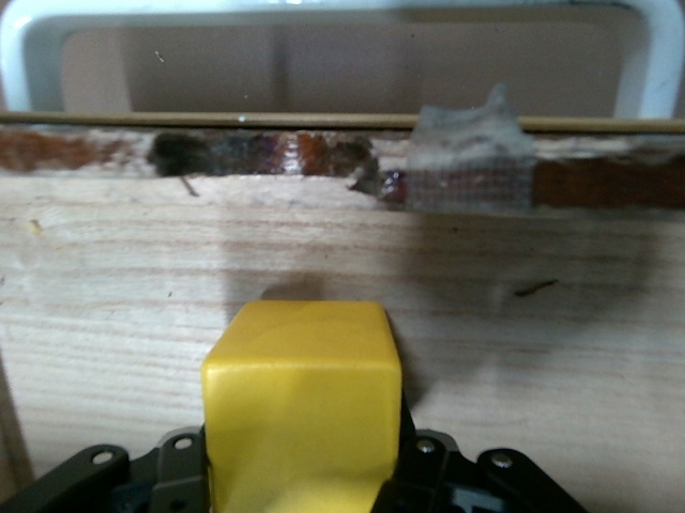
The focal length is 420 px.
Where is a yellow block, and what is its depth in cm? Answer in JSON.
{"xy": [303, 374], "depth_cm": 10.6}
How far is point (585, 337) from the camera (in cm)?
14.8
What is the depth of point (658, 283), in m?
0.140
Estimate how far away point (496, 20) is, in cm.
21.7
